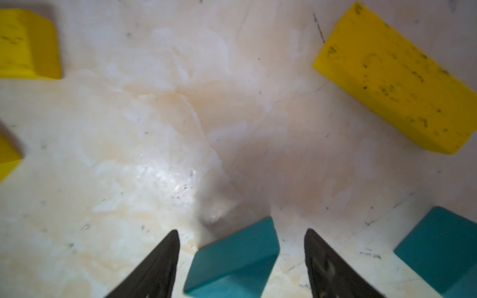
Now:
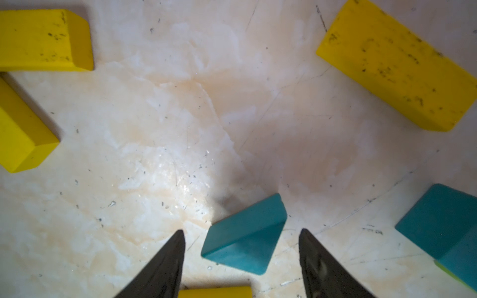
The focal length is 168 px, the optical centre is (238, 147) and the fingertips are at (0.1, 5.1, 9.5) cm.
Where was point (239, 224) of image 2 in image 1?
[228, 254]
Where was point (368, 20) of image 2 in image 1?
[370, 33]
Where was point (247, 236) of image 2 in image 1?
[235, 270]
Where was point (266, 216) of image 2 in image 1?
[257, 247]
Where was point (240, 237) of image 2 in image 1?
[228, 271]
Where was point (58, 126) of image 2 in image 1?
[21, 141]
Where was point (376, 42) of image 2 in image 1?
[378, 58]
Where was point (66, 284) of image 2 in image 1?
out of view
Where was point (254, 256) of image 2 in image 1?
[244, 292]
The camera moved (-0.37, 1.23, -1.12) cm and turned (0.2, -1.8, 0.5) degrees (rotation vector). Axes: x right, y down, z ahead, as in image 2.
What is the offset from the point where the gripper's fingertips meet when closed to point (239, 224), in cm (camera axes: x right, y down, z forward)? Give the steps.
Same point in image 1: (228, 254)
Lens distortion: small
Corrected for the turn = (228, 254) rotated by (-0.2, 1.8, -0.5) degrees = (234, 255)
Shift in y = 255 - 224 = 31 px
Pixels from centre = 255 - 147 = 108 px
Depth = (focal length × move down - pixels from centre × move ahead) / shift = (168 × 1.23 - 108 × (-1.12)) / 31 = (206.64 - (-120.96)) / 31 = 327.6 / 31 = 10.6 cm
Right of the camera ≈ 0.1 cm
Down from the camera ≈ 4.6 cm
Offset = (right, down, depth) - fingertips = (0.1, 4.6, 10.6) - (0.1, 5.1, 9.5) = (0.0, -0.5, 1.1) cm
Is that point where the fingertips would close? maybe
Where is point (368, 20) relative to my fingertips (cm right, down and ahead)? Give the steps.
Same point in image 1: (370, 33)
Lens distortion: small, but non-square pixels can throw off triangulation
Depth ≈ 9.6 cm
Right of the camera ≈ 7.5 cm
Down from the camera ≈ -6.8 cm
Offset = (right, down, depth) - fingertips = (7.5, -6.8, 9.6) - (0.1, 5.1, 9.5) = (7.4, -11.9, 0.1) cm
Is that point where the fingertips would close? no
